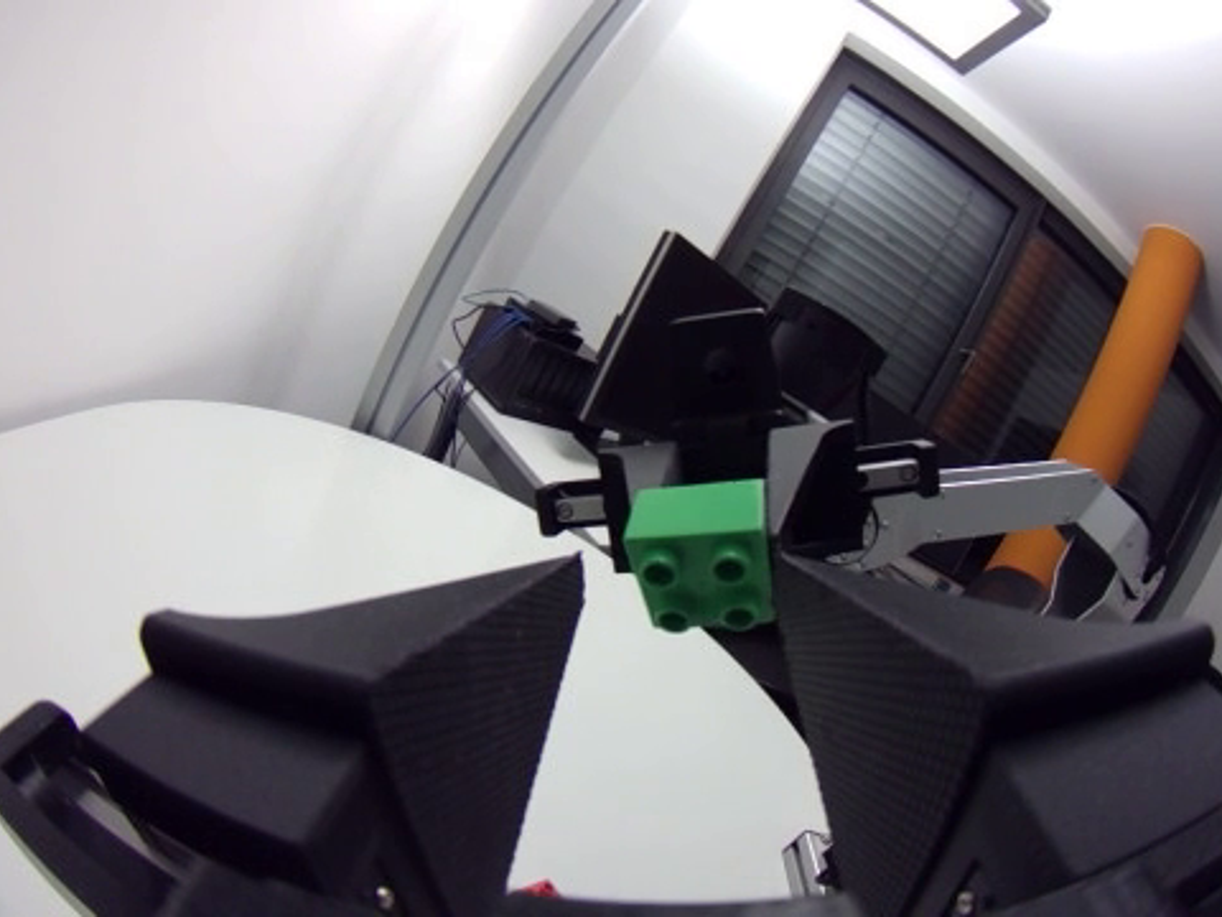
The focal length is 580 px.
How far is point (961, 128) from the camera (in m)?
2.50
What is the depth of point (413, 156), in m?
0.91
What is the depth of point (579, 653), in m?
0.61
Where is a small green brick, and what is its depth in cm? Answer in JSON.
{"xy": [696, 536], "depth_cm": 12.4}
